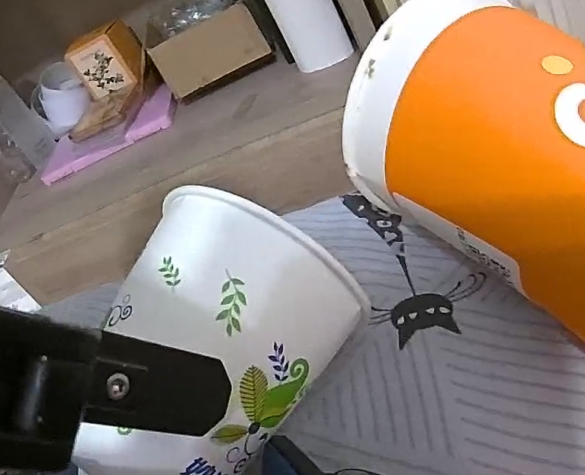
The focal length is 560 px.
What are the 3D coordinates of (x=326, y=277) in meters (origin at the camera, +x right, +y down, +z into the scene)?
(0.009, 0.010, 0.143)

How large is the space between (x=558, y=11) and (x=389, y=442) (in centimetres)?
37.6

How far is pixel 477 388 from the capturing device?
0.15 metres

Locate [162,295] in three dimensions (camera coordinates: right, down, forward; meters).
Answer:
(-0.032, 0.014, 0.139)

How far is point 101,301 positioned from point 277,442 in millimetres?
150

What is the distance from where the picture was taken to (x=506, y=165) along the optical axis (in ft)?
0.43

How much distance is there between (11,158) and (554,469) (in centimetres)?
69.7

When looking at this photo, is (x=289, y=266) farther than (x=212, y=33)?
No

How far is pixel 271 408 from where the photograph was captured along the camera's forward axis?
0.14 m

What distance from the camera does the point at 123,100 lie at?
1.973ft

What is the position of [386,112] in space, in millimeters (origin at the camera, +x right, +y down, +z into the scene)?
(28, -36, 161)

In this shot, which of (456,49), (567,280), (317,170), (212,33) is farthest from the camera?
(212,33)

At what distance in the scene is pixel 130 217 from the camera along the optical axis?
53.2cm

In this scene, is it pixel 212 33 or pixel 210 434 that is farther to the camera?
pixel 212 33

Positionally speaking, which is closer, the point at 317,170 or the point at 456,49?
the point at 456,49

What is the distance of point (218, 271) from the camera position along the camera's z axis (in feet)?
0.45

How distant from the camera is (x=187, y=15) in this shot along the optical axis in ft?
1.98

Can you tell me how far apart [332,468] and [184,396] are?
6.8cm

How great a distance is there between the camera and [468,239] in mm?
150

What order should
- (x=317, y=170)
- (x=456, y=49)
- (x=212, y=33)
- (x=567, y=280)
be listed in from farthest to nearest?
1. (x=212, y=33)
2. (x=317, y=170)
3. (x=456, y=49)
4. (x=567, y=280)

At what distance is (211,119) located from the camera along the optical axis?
554 mm

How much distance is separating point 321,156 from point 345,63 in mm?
106
